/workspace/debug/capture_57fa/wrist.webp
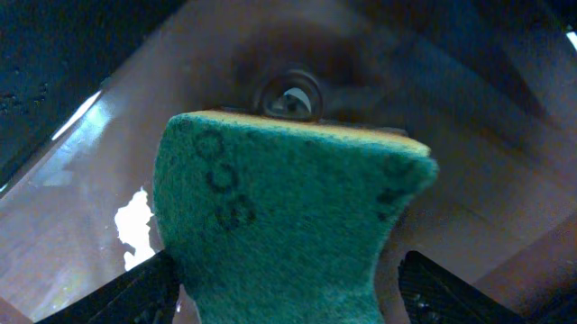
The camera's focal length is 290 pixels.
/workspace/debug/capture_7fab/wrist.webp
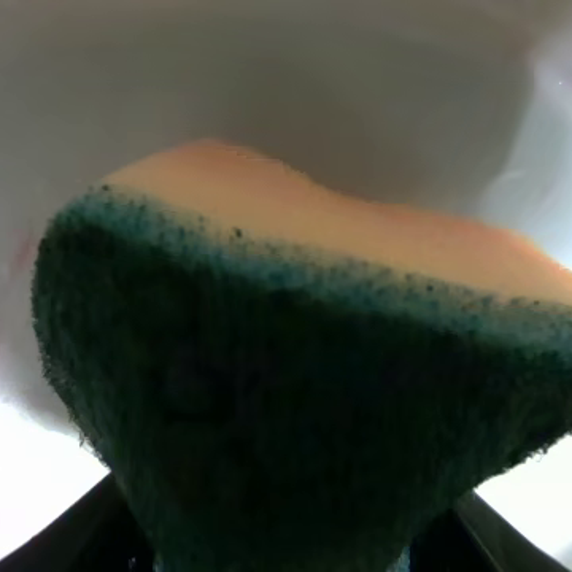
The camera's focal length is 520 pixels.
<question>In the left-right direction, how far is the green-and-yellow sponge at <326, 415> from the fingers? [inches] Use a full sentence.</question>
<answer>The left-right offset of the green-and-yellow sponge at <326, 415> with respect to the end effector is 0.2 inches to the right.</answer>
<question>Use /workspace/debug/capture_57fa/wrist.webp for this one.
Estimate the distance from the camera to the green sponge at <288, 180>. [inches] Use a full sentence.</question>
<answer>From where the picture was taken, the green sponge at <288, 180> is about 2.9 inches away.</answer>
